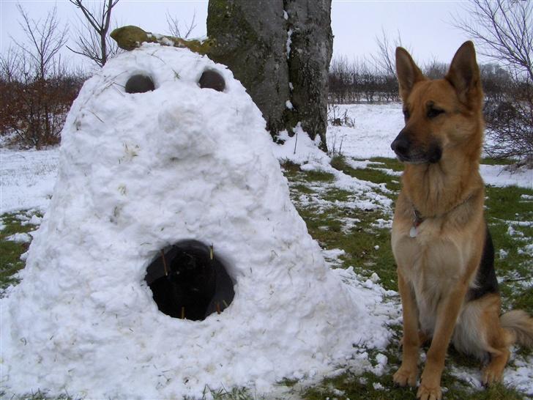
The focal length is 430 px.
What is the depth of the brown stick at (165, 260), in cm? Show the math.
Edge pixels: (161, 249), (167, 276)
Actual size ~ 19.4 cm
Apparent size = sqrt((167 - 161)**2 + (276 - 249)**2) = 28 px
Depth = focal length * actual size / apparent size = 430 * 19.4 / 28 = 297.9 cm
